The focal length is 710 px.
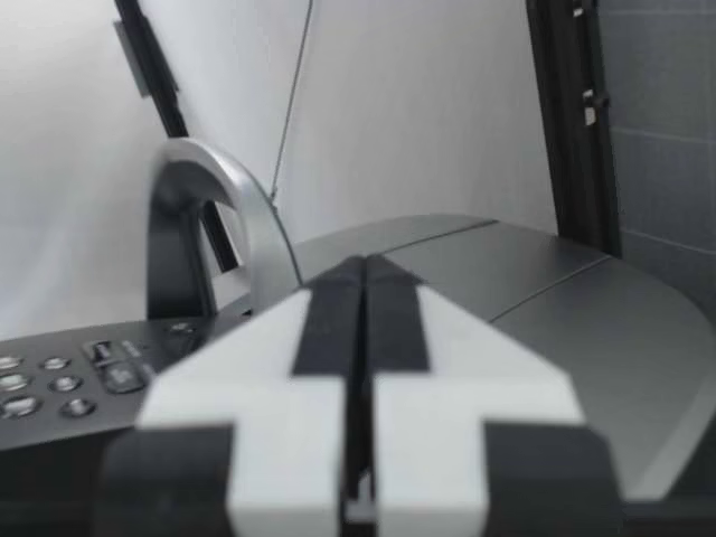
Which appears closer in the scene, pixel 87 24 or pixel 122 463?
pixel 122 463

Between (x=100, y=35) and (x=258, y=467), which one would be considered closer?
(x=258, y=467)

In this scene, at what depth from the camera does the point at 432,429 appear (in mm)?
65

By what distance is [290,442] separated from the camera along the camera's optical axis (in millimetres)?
63

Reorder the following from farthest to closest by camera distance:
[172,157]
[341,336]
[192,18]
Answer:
1. [192,18]
2. [172,157]
3. [341,336]

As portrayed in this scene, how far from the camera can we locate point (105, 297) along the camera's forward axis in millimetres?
881

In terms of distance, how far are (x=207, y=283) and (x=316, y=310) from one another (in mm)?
182

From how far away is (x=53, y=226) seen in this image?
828mm

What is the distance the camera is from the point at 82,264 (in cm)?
85.3

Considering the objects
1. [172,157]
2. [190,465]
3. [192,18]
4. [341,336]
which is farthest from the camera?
[192,18]

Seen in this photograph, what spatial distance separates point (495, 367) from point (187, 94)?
72.0 centimetres

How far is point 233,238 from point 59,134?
22.4 centimetres

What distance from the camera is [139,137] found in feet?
2.661

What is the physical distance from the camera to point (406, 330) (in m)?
0.084

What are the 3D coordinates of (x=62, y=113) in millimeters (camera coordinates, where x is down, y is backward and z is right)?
(-184, -790, -325)

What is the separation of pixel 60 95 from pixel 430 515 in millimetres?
830

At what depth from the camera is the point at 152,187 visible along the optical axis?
247 millimetres

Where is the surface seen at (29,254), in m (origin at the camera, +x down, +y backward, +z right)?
(-0.029, -0.838, -0.383)

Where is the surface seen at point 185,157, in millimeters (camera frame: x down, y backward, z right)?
(-37, -215, -51)

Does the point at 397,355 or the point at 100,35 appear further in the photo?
the point at 100,35

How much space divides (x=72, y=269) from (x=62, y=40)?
0.261 meters

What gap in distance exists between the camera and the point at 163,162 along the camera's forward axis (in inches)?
9.11

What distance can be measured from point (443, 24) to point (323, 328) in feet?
1.288
